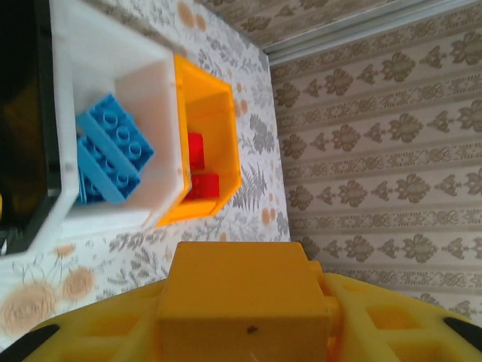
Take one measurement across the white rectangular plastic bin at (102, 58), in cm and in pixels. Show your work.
Actual size ≈ 17.8 cm
Edges: (106, 231), (122, 26)
Apparent size = √((122 - 106)² + (231 - 26)²) = 206 px
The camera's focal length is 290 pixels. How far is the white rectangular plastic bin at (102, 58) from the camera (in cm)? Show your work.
Distance from the camera = focal length · actual size / apparent size = 290 · 17.8 / 206 = 25.1 cm
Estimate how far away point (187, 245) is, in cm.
8.9
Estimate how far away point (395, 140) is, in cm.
67.8
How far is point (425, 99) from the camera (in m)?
0.642
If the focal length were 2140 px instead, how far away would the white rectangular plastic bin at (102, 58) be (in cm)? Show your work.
Distance from the camera = focal length · actual size / apparent size = 2140 · 17.8 / 206 = 184.9 cm
